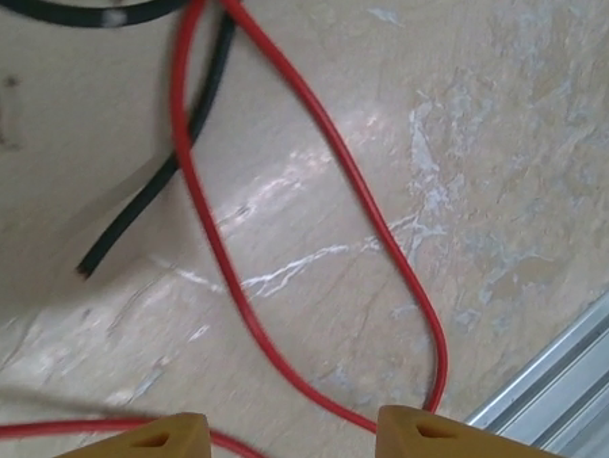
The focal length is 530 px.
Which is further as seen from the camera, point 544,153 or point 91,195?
point 544,153

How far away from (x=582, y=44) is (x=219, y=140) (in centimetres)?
12.1

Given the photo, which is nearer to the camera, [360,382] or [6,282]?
[6,282]

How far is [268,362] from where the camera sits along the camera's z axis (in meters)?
0.15

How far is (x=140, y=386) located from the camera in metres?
0.13

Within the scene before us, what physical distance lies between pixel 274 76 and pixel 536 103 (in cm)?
8.9

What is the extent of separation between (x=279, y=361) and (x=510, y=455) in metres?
0.08

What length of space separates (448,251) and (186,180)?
8.8cm

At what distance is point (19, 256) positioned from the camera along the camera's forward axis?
0.11 metres

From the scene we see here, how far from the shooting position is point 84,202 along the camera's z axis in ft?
0.37

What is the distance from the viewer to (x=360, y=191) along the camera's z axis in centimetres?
14.3

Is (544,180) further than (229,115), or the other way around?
(544,180)

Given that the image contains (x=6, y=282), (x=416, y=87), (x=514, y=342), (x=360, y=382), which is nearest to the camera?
(x=6, y=282)

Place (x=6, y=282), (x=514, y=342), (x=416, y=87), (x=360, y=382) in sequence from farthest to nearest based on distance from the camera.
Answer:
(x=514, y=342) → (x=360, y=382) → (x=416, y=87) → (x=6, y=282)

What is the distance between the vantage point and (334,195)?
0.464 ft

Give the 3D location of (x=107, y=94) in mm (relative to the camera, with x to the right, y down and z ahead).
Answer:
(-41, -28, 109)

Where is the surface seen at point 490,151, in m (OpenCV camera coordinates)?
(0.056, -0.024, 0.162)

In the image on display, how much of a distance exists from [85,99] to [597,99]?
15.9cm

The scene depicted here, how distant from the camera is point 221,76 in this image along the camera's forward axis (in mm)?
117

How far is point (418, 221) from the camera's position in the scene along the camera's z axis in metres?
0.16

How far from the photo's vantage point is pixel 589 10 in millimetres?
164

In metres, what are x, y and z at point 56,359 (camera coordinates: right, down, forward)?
(-0.058, 0.030, 0.120)
